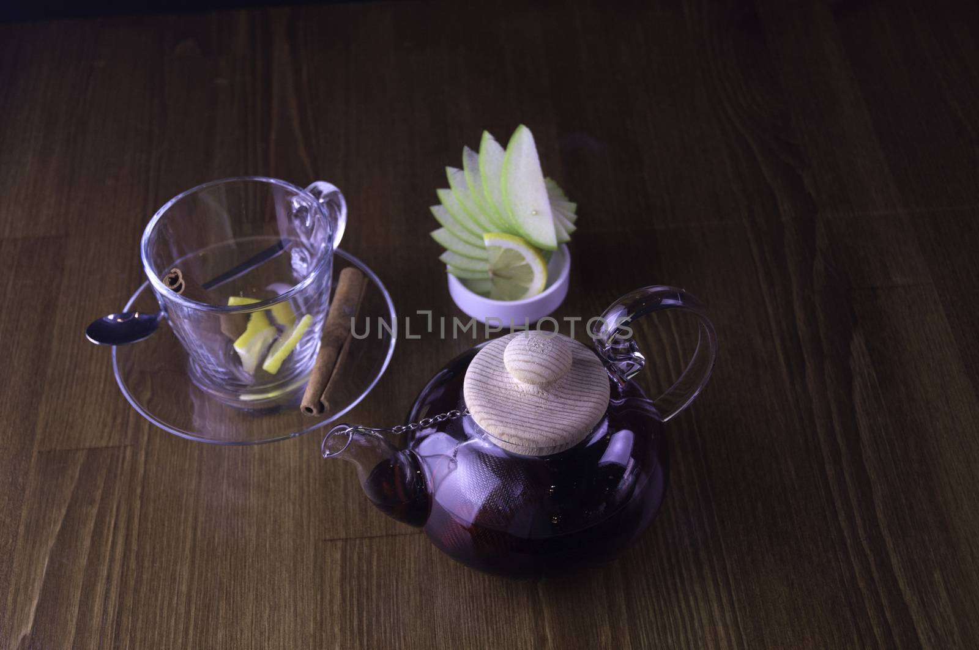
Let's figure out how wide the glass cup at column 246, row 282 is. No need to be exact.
10 cm
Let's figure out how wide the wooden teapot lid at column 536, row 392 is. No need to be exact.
6 cm
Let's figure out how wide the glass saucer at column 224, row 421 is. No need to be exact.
15 cm
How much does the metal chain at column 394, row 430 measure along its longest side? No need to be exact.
7 cm
